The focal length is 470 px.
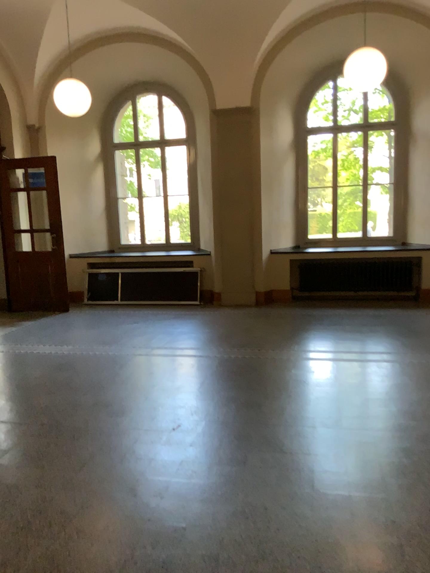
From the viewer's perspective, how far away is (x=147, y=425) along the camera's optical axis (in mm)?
3500

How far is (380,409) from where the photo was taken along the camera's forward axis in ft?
11.9

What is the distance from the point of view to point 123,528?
91.5 inches

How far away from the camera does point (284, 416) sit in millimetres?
3555

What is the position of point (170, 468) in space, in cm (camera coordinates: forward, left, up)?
(288, 27, -114)

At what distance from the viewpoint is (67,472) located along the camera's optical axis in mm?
2871

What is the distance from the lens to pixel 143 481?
108 inches

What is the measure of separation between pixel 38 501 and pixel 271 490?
1.27 m

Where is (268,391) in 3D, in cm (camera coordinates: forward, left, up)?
(407, -47, -96)

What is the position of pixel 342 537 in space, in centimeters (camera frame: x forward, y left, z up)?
(220, -60, -119)

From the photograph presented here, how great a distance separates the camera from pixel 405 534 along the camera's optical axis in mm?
2209

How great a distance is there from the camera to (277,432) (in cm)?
330

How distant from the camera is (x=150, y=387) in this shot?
428 centimetres

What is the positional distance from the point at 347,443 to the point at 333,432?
6.9 inches

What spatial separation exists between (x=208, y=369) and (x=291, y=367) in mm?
820

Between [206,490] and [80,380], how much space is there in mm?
2253
